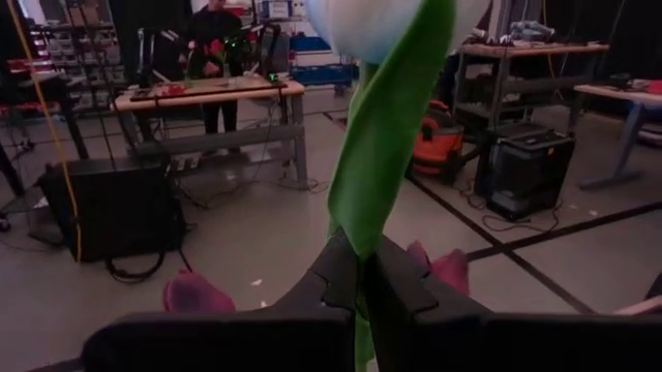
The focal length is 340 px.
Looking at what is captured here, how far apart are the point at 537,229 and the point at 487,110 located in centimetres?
175.6

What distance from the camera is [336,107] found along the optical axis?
5257mm

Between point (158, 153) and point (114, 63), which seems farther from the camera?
point (114, 63)

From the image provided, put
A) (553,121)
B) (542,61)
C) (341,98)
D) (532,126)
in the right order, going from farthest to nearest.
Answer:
1. (341,98)
2. (553,121)
3. (542,61)
4. (532,126)

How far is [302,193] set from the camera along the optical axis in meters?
2.789

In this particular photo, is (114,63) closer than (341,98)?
Yes

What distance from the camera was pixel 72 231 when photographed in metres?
1.904

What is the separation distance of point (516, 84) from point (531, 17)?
1.809m

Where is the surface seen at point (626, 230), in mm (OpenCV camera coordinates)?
(1953, 279, 2207)

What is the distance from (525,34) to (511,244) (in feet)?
10.254

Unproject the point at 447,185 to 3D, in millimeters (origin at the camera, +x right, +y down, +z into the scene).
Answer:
(983, -32, 2884)

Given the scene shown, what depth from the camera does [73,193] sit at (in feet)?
5.864

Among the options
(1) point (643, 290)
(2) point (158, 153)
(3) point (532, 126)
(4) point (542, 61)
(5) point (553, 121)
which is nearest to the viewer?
(1) point (643, 290)

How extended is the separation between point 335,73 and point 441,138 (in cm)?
349.7

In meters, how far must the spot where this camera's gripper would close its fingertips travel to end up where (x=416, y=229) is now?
2.269

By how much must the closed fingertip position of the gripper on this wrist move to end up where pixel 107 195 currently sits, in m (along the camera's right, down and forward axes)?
(-1.268, 0.018, 1.736)

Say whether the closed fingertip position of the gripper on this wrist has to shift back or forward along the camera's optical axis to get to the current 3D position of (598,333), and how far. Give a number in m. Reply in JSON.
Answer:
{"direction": "back", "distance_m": 0.074}

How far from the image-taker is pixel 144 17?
2531 mm

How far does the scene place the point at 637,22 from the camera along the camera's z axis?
3.323m

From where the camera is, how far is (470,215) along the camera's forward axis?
2.442m

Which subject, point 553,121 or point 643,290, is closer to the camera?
point 643,290

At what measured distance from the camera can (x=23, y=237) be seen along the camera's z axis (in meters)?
2.290

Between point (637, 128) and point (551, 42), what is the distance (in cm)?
160.0

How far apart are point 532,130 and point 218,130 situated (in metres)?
2.413

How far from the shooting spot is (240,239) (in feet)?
7.307

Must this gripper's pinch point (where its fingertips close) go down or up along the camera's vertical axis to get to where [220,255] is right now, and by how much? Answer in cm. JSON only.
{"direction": "down", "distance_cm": 39.4}

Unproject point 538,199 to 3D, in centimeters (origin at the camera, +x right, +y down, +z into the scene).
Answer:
(146.4, 7.7, 237.3)
